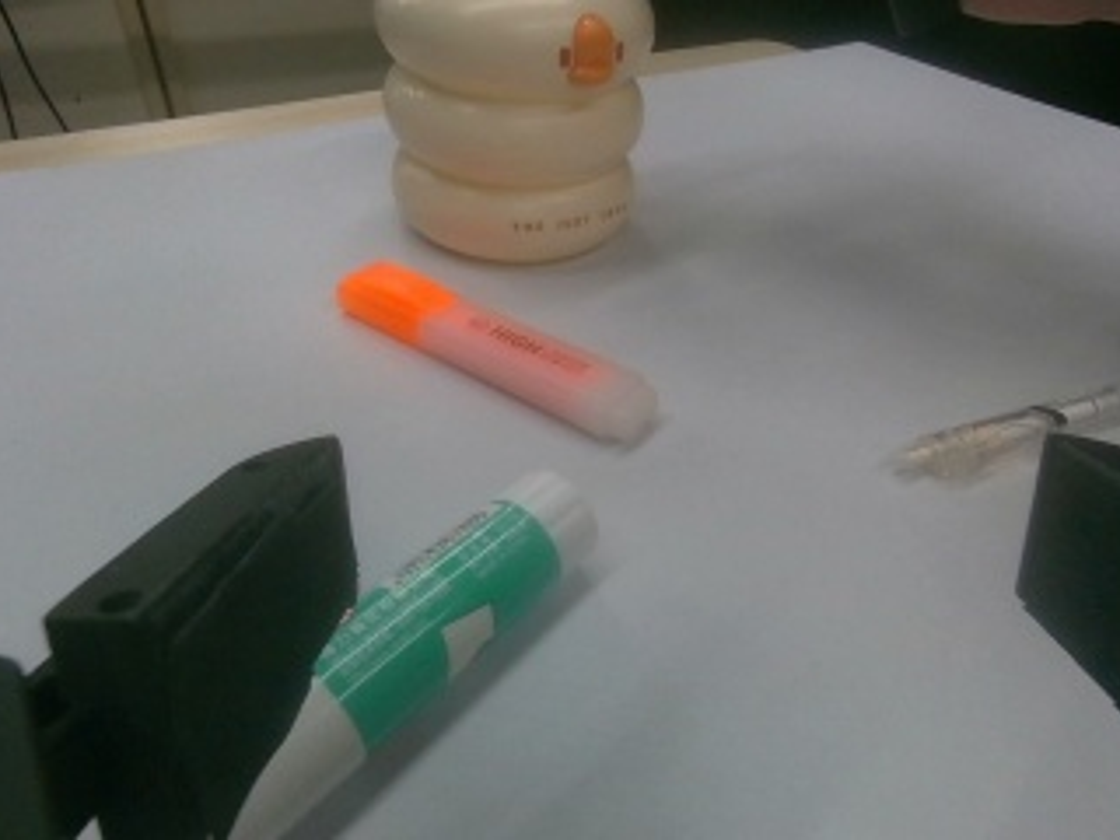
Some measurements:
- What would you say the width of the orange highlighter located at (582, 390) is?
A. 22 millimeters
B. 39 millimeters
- A.
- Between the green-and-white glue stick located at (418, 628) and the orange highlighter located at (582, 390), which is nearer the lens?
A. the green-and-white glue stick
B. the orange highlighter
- A.
